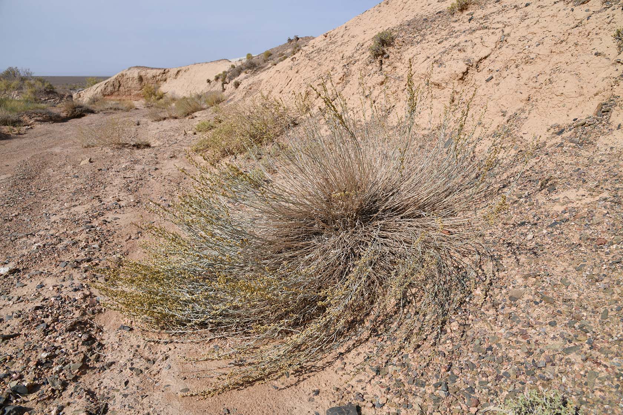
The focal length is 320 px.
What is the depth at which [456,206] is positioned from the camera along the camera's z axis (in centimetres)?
271

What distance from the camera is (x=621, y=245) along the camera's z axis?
187 centimetres

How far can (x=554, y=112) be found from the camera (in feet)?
10.6

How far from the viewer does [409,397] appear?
1759 millimetres

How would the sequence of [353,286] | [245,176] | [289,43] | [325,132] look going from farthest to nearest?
[289,43] > [325,132] > [245,176] > [353,286]

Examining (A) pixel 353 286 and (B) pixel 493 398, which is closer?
(B) pixel 493 398

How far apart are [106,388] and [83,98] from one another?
888 inches

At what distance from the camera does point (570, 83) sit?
3268 millimetres

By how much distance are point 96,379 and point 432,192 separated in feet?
9.14

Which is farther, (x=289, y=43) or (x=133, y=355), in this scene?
(x=289, y=43)

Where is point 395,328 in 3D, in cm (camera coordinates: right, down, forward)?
(55, 80, 213)

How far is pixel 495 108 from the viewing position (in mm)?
3734

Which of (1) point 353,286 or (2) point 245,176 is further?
(2) point 245,176

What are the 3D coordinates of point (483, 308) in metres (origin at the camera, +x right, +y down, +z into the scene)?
(1.05, 0.62, 1.99)

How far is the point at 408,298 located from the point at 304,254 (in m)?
0.85

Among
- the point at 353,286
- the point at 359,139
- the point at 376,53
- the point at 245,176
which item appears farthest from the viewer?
the point at 376,53

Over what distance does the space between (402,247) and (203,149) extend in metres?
5.36

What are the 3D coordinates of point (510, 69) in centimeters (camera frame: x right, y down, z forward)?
(240, -167, 392)

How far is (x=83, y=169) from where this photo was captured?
20.2 ft

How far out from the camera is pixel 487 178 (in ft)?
9.55

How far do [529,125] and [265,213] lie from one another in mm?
2819

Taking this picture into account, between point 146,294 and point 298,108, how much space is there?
2048 millimetres

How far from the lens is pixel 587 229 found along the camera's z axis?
2057mm
